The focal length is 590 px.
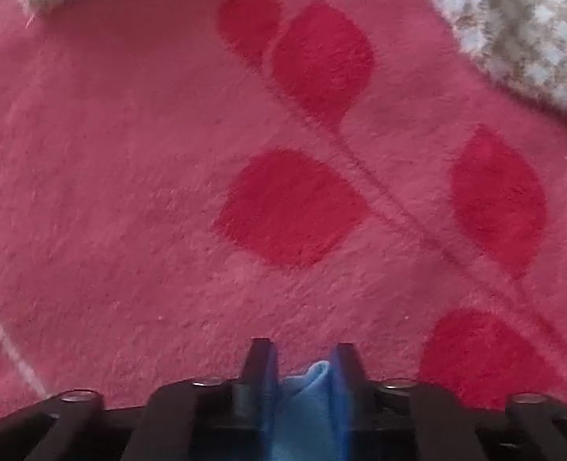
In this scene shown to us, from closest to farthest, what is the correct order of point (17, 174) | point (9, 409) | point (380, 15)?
point (9, 409), point (17, 174), point (380, 15)

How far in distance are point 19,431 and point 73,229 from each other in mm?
122

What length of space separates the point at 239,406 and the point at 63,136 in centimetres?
14.6

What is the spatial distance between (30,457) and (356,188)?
15.8 centimetres

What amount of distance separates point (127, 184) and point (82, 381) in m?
0.071

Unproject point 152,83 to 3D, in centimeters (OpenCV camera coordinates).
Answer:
(-5.1, -5.7, 22.2)

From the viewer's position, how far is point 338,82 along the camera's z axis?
0.229m

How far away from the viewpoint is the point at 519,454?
8.4 centimetres

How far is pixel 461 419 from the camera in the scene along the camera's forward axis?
87 mm

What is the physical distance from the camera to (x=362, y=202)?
21.1cm

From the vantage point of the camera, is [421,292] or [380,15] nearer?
[421,292]

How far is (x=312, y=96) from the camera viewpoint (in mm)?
226

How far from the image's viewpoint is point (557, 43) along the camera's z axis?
213mm

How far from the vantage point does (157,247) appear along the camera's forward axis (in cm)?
19.7

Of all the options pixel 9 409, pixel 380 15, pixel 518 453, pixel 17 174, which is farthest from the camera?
pixel 380 15

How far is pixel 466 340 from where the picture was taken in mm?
191

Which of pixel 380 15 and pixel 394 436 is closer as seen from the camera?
pixel 394 436

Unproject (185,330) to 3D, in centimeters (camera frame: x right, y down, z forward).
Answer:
(-3.2, 3.2, 18.7)

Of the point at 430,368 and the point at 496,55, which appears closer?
the point at 430,368

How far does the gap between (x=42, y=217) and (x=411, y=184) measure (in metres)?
0.134

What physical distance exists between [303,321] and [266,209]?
42 millimetres

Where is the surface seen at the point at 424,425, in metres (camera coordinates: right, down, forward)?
(0.022, 0.030, 0.086)

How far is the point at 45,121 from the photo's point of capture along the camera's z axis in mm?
210
